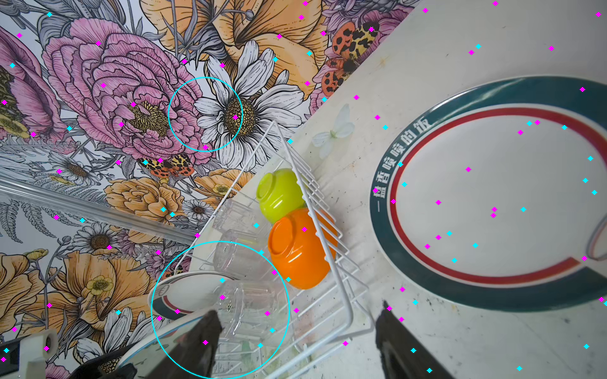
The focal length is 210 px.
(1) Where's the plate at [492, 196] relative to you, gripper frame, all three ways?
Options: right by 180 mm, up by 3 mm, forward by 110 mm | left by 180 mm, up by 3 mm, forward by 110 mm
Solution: right by 180 mm, up by 3 mm, forward by 110 mm
